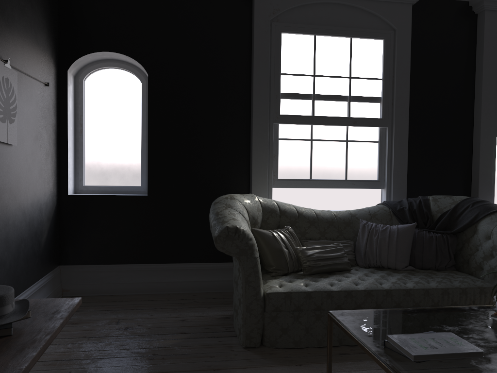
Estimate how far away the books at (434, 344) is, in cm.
179.3
